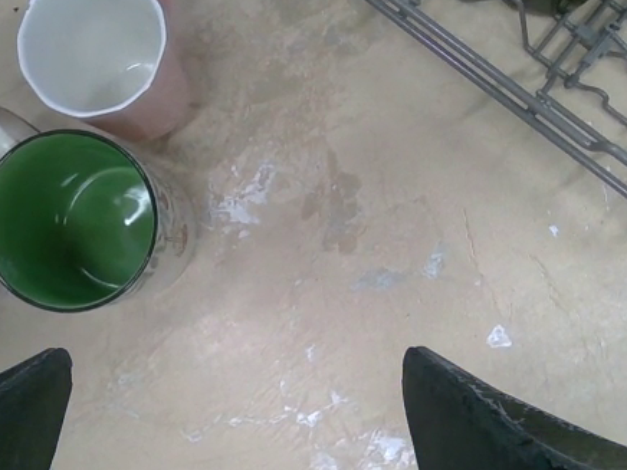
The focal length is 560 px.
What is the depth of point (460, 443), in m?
0.105
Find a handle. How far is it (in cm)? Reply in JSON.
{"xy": [2, 127], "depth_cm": 32.7}
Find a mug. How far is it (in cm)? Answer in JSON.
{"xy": [94, 40], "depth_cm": 35.6}
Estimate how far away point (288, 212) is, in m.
0.406
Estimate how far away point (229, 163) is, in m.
0.408
